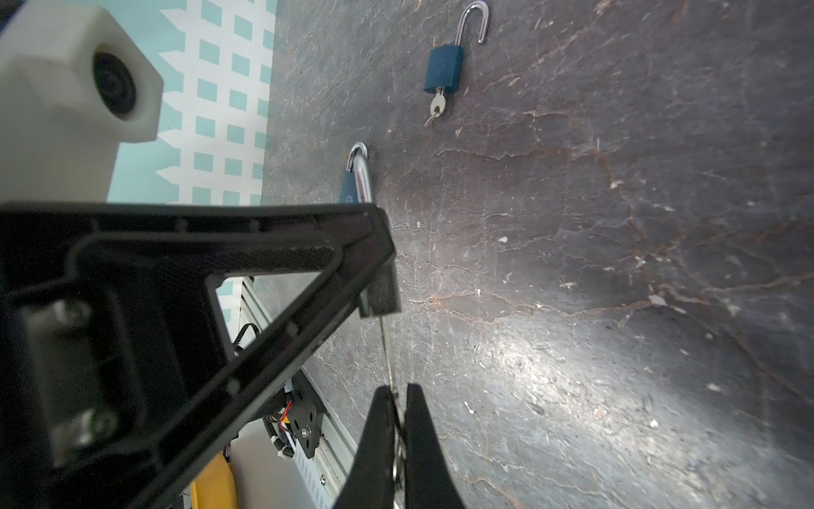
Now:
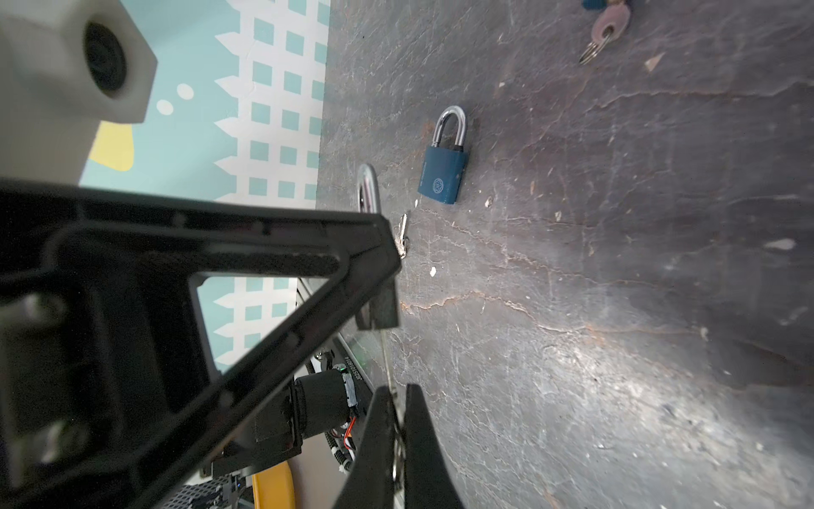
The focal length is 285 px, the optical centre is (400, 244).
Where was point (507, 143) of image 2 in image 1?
[392, 172]
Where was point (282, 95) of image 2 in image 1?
[227, 110]
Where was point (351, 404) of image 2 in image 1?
[288, 390]
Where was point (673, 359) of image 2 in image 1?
[467, 310]
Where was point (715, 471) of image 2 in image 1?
[483, 371]
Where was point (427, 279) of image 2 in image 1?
hidden
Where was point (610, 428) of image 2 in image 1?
[443, 360]
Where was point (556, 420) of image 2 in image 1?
[419, 364]
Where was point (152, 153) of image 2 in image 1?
hidden
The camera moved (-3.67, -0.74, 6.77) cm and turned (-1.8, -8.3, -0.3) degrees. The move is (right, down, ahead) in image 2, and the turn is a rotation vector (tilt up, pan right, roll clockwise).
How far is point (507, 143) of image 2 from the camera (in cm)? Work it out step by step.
Same point in image 1: (392, 172)
Lens distortion: small
With the camera's turn undone = (392, 172) rotated by (1.8, 8.3, 0.3) degrees = (434, 162)
Disparity in x = 434 - 507 = -73 px
Pixels from centre = 434 - 400 = 34 px
Depth = (focal length * move right - pixels from centre * move ahead) / disparity = (285 * (-3.67) - 34 * 6.77) / (-73) = (-1045.95 - 230.18) / (-73) = -1276.13 / (-73) = 17.5 cm
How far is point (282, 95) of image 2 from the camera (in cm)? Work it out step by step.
Same point in image 1: (227, 110)
Lens distortion: small, but non-square pixels can throw off triangulation
Depth by eye ≈ 51.5 cm
